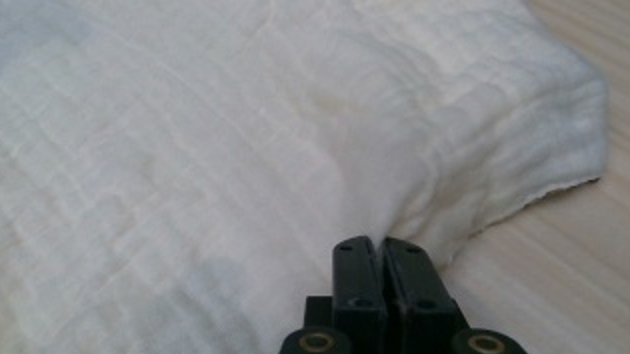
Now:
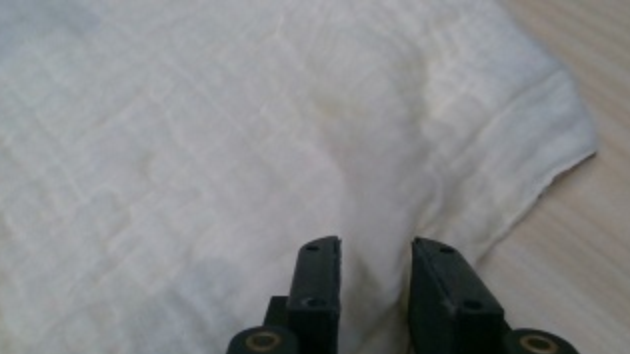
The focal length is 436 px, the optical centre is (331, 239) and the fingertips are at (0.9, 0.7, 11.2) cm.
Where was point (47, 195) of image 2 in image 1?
[54, 201]
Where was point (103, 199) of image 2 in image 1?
[107, 202]
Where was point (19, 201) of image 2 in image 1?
[27, 208]
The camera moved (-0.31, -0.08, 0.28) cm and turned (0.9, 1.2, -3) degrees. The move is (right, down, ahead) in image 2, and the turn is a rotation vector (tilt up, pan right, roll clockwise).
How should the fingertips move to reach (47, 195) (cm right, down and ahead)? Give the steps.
Same point in image 1: (54, 201)
Lens distortion: small
Without the rotation = (54, 201) rotated by (-0.9, -1.2, 3) degrees = (44, 193)
Disparity in x = 44 - 47 = -3 px, too small to triangulate
Depth ≈ 12.9 cm
Right of the camera = (x - centre x) × depth / focal length = (47 - 331) × 12.9 / 436 = -8.4 cm
Down from the camera = (y - centre y) × depth / focal length = (195 - 239) × 12.9 / 436 = -1.3 cm
From the fingertips = (right, down, depth) - fingertips = (-8.4, -1.3, 12.9) - (0.9, 0.7, 11.2) = (-9.3, -2.0, 1.7) cm
Between the fingers? no
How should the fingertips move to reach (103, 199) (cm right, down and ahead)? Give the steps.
Same point in image 1: (107, 202)
Lens distortion: small
Without the rotation = (107, 202) rotated by (-0.9, -1.2, 3) degrees = (98, 196)
Disparity in x = 98 - 103 = -5 px, too small to triangulate
Depth ≈ 12.8 cm
Right of the camera = (x - centre x) × depth / focal length = (103 - 331) × 12.8 / 436 = -6.7 cm
Down from the camera = (y - centre y) × depth / focal length = (199 - 239) × 12.8 / 436 = -1.2 cm
From the fingertips = (right, down, depth) - fingertips = (-6.7, -1.2, 12.8) - (0.9, 0.7, 11.2) = (-7.6, -1.9, 1.6) cm
Between the fingers? no
